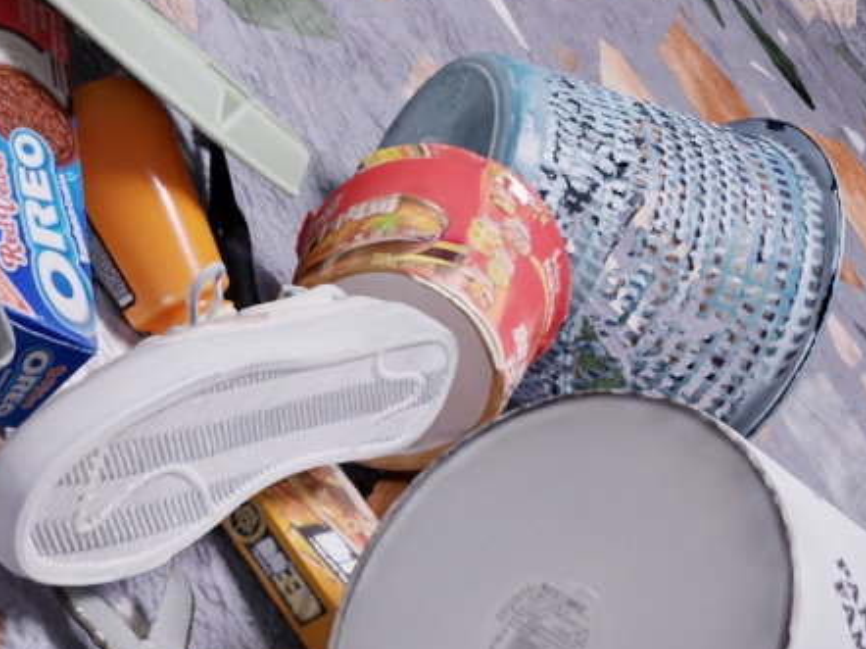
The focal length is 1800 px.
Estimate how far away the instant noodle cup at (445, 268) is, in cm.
85.6
